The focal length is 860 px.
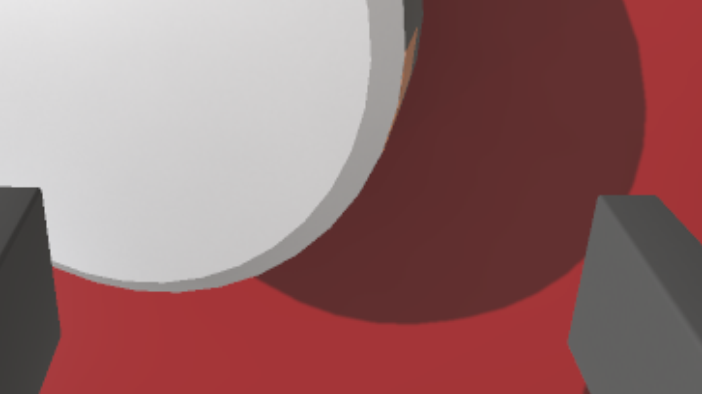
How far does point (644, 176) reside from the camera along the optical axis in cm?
15.1

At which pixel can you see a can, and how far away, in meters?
[147, 37], 0.118 meters

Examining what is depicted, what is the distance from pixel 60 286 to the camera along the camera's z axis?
182 millimetres

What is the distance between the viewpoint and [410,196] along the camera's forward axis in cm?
16.0

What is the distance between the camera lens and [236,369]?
0.182 m

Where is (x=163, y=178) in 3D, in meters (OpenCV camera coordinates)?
(-0.028, -0.003, 0.127)

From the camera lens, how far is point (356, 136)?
0.119m

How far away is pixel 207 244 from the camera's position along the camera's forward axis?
0.130m

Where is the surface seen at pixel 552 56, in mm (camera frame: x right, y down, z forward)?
(33, -23, 145)

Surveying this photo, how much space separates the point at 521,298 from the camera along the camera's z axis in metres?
0.164

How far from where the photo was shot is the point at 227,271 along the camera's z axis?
0.132 meters
